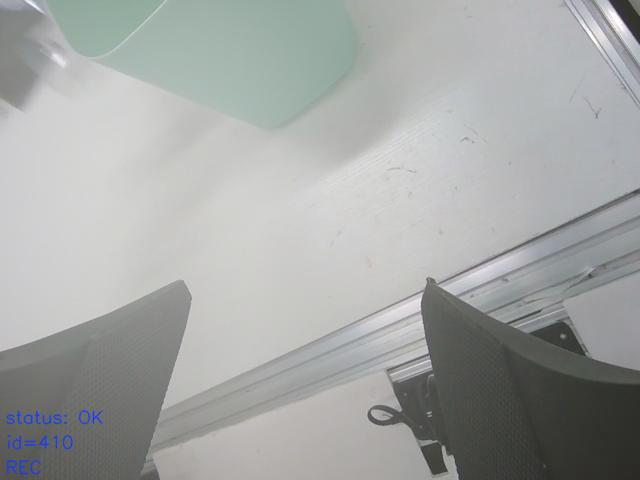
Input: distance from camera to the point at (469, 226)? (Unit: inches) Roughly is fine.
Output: 17in
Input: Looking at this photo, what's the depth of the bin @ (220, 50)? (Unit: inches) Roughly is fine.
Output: 13in
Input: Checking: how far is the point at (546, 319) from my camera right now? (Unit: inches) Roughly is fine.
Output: 16in
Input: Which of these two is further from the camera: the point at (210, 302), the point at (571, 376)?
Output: the point at (210, 302)
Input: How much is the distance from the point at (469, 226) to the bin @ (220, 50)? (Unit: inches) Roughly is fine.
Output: 12in
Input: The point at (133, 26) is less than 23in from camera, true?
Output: yes
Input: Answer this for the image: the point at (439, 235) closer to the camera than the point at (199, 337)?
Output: yes
